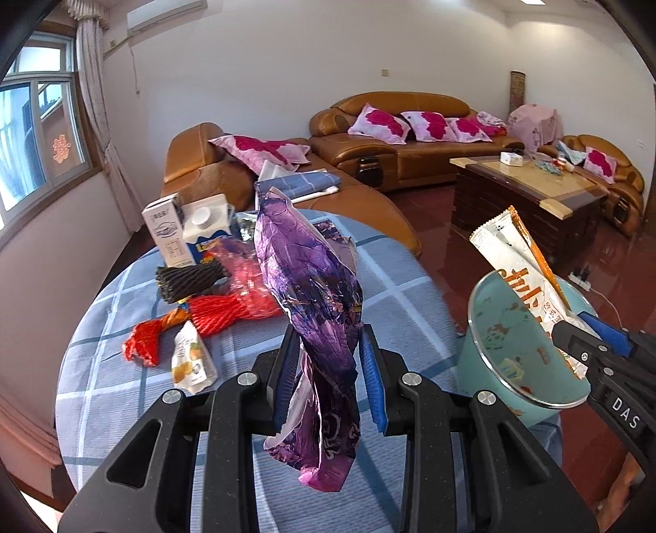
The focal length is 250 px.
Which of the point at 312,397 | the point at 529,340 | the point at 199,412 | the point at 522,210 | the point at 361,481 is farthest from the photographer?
the point at 522,210

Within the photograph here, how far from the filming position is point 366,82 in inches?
85.30

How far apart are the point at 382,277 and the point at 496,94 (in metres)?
4.394

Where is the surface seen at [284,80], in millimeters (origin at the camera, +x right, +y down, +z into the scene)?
(-431, -1850, 1940)

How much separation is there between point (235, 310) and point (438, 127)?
2.471 metres

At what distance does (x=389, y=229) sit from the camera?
2.890ft

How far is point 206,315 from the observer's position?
0.872 ft

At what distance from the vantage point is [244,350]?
24.7cm

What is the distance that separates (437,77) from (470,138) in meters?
1.157

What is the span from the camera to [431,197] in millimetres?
1868

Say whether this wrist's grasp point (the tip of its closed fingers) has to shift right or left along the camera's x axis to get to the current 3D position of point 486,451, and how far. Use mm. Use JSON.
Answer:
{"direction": "right", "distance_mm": 40}

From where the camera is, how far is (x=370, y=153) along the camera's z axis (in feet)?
5.528

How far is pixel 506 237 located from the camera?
0.163m

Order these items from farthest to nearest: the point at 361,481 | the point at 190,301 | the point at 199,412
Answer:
the point at 190,301 → the point at 361,481 → the point at 199,412

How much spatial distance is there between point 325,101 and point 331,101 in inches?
2.48

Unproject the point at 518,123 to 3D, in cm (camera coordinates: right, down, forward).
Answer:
(268.6, -206.5, 236.0)

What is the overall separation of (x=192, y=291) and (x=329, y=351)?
0.223 metres

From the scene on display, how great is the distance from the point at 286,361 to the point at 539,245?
4.342ft

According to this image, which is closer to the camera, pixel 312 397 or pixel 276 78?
pixel 312 397

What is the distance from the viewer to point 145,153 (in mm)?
1819

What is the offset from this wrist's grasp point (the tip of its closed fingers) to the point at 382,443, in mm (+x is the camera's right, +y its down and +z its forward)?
(40, 93, 21)

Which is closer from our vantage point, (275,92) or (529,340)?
(529,340)

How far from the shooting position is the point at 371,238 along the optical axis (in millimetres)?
363

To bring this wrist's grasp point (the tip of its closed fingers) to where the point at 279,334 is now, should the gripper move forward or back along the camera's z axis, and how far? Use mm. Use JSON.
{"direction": "forward", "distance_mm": 130}

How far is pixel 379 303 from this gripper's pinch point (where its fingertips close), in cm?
14.7

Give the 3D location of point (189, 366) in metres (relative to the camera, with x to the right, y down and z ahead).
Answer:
(-0.141, 0.099, 0.216)

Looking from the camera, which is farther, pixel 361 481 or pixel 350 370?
pixel 361 481
